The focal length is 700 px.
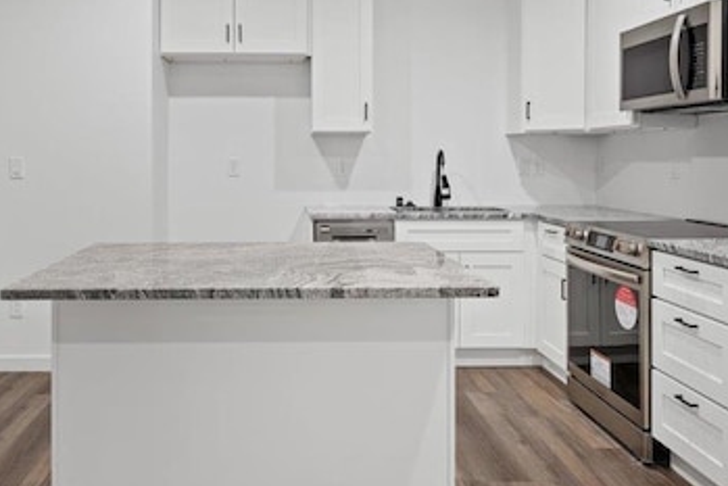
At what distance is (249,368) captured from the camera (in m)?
2.11

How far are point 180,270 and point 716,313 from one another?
5.94ft

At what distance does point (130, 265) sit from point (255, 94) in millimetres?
2535

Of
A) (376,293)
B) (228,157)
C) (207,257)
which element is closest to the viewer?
(376,293)

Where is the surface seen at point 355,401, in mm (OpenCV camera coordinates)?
(-33, 462, 2149)

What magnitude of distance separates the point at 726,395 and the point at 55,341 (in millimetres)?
2176

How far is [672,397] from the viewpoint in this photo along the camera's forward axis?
2.87 meters

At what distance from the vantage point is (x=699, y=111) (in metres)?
3.38

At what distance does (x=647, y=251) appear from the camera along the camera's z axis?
2.95 meters

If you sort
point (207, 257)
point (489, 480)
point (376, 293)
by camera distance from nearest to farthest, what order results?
point (376, 293) → point (207, 257) → point (489, 480)

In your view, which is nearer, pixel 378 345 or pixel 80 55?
pixel 378 345

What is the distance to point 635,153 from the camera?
427 cm

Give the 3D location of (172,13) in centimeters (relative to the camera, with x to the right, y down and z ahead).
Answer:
(-115, -137, 400)

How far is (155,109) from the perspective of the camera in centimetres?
395

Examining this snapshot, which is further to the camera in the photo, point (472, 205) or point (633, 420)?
point (472, 205)

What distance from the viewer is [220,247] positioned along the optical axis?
2584 mm

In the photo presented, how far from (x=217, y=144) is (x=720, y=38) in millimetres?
2877

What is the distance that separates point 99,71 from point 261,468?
2.61 meters

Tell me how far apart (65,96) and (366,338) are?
262 centimetres

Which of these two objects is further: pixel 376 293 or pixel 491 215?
pixel 491 215

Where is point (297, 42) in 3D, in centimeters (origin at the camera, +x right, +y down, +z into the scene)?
(-41, -121, 414)

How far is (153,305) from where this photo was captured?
204 cm

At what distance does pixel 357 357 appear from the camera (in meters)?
2.13
